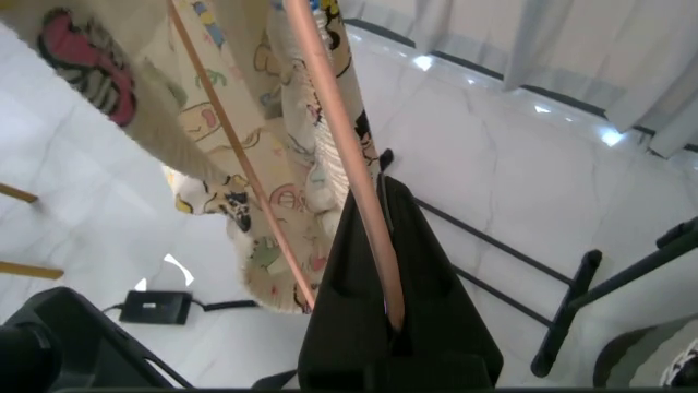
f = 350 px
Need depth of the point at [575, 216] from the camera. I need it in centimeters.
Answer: 111.0 centimeters.
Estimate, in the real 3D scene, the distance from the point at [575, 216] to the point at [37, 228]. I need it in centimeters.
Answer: 194.0 centimeters.
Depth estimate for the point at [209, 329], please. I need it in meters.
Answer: 1.095 meters.
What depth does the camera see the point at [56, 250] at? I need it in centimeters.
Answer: 130.0 centimeters.
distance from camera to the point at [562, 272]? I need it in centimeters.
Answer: 103.0 centimeters.
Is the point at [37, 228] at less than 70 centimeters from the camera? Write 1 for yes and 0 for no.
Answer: 0
